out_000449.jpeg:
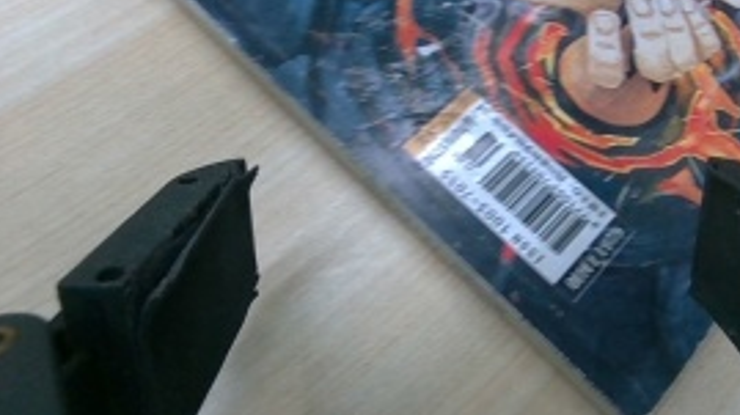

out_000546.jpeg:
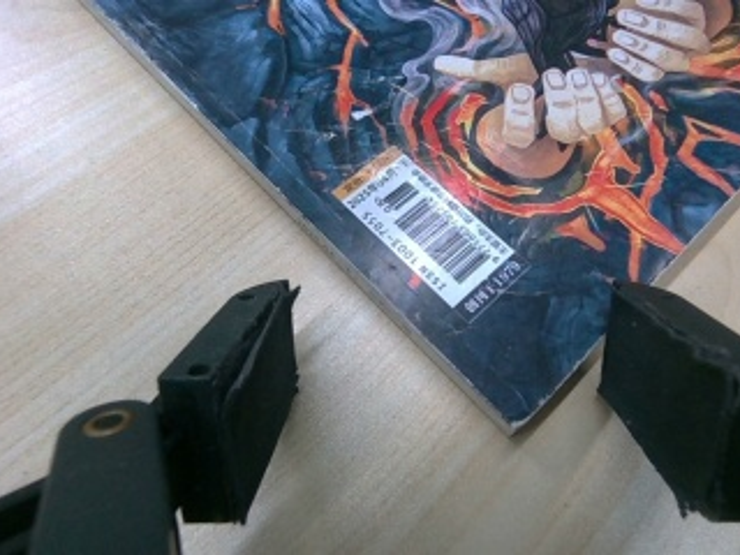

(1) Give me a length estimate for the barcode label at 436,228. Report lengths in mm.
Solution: 40 mm
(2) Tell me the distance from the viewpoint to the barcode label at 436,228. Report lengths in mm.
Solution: 119 mm
